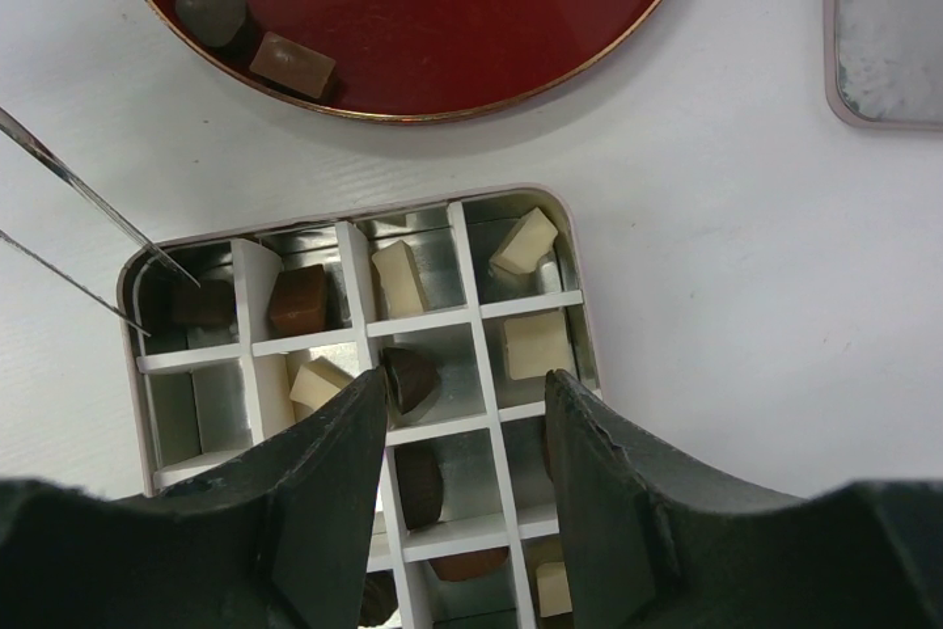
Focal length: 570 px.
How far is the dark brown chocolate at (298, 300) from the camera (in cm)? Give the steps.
Actual size ≈ 2.4 cm
Opposite edges: (270, 300), (326, 300)
Size in pixels = 326 − 270 = 56 px
Depth = focal length × actual size ÷ size in pixels = 570 × 2.4 ÷ 56 = 24.4 cm
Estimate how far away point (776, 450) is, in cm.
27.1
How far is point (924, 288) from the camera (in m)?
0.28
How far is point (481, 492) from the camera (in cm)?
26.5
